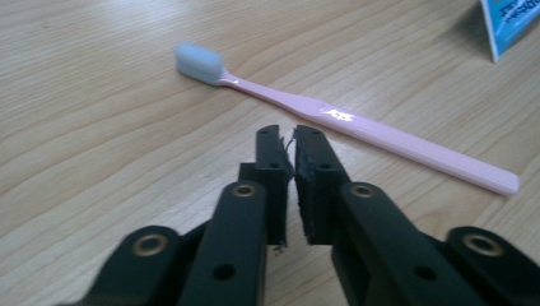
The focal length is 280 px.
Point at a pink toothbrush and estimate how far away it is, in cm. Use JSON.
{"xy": [357, 124], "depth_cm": 14.9}
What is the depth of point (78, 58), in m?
0.155
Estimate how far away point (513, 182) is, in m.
0.140
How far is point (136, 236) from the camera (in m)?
0.061
